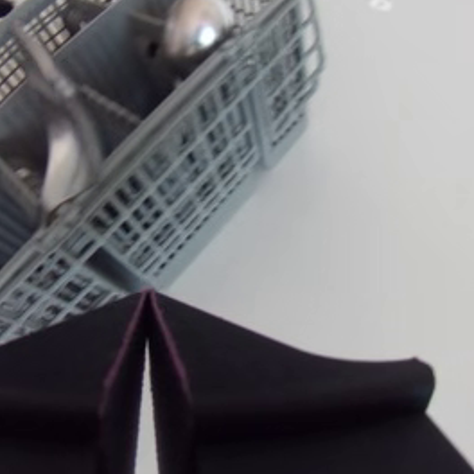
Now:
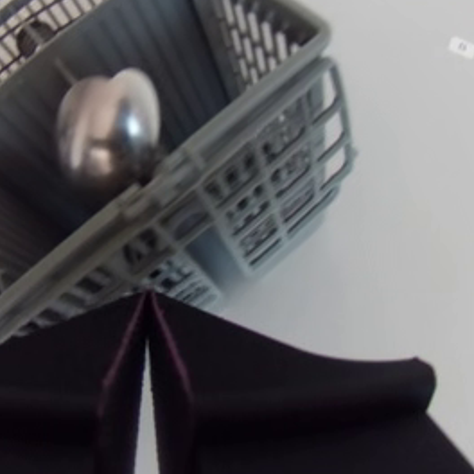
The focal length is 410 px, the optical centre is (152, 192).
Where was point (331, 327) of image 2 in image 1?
[283, 170]
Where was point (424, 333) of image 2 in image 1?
[353, 172]
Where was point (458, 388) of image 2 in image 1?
[386, 210]
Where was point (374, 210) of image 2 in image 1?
[310, 100]
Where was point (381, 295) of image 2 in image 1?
[318, 149]
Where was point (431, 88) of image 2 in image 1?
[354, 30]
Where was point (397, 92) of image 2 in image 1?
[328, 32]
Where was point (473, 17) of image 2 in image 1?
out of view
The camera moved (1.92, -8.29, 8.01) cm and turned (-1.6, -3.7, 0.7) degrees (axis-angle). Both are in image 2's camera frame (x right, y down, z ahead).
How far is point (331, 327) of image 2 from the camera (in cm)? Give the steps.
In image 1: (283, 170)
Lens distortion: too large to triangulate
Depth ≈ 16.4 cm
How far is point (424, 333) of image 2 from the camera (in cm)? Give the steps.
In image 1: (353, 172)
Lens distortion: too large to triangulate
Depth ≈ 14.5 cm
